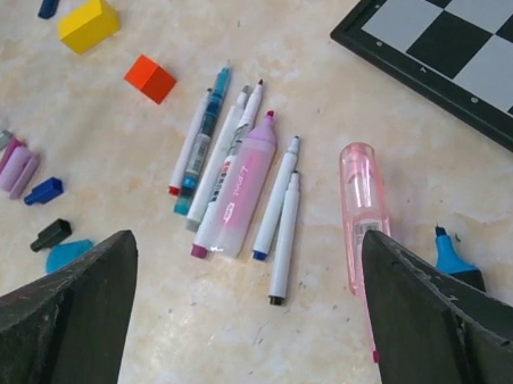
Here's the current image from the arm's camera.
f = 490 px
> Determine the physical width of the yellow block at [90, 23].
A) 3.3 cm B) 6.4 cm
A
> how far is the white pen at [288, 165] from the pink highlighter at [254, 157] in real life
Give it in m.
0.024 m
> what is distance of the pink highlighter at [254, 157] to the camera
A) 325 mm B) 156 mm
A
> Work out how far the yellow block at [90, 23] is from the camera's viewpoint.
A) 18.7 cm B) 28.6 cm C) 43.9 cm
C
